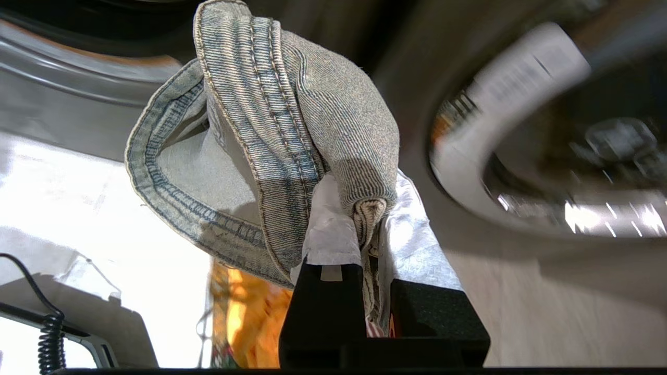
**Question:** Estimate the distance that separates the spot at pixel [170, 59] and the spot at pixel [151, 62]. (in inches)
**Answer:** 1.2 in

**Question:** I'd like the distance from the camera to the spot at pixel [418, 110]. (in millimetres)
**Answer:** 491 mm

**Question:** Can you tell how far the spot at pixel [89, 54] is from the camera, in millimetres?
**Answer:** 510 mm

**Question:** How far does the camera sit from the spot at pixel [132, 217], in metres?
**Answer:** 0.776 m

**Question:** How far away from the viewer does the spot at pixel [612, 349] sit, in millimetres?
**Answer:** 962 mm

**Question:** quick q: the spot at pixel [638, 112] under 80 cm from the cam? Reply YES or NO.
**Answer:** YES

